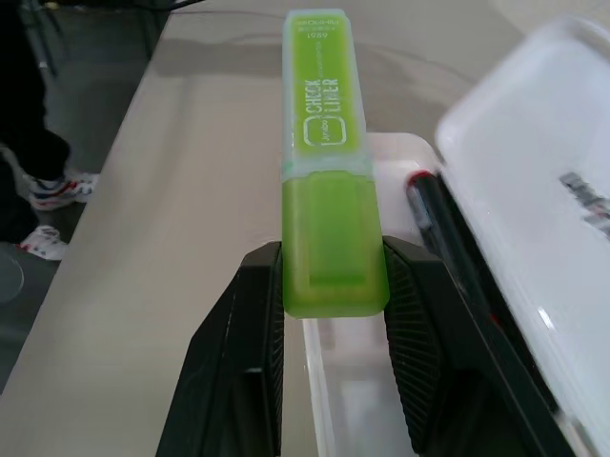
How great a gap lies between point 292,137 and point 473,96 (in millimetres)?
160

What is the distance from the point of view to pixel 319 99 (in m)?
0.117

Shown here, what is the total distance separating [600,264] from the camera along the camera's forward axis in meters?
0.152

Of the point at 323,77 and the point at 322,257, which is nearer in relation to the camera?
the point at 322,257

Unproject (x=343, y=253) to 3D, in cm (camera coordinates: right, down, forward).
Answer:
(1.0, 0.6, 9.0)

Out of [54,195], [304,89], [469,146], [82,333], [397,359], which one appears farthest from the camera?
[54,195]

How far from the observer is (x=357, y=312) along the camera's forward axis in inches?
3.46

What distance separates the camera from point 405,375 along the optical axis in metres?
0.075

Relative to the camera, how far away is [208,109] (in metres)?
0.272

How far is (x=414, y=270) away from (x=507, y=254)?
0.439 feet

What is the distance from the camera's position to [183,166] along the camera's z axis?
23.5 cm

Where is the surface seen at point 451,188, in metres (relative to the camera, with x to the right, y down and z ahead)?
(0.088, -0.023, 0.217)

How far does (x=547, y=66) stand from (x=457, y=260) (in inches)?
4.37

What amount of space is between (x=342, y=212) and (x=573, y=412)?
0.128 metres

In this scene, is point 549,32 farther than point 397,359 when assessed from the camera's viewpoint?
Yes

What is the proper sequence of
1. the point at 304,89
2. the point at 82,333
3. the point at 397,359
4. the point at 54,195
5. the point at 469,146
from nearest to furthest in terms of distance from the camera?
the point at 397,359 → the point at 304,89 → the point at 82,333 → the point at 469,146 → the point at 54,195

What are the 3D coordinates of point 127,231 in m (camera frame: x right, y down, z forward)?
(-0.093, 0.002, 0.201)

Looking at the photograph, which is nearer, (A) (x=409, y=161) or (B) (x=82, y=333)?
(B) (x=82, y=333)

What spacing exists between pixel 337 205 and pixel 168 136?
0.192 m

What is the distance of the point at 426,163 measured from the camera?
0.240 meters

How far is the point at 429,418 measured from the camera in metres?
0.064

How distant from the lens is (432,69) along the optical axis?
32.7cm

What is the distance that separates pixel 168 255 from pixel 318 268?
12.6 centimetres
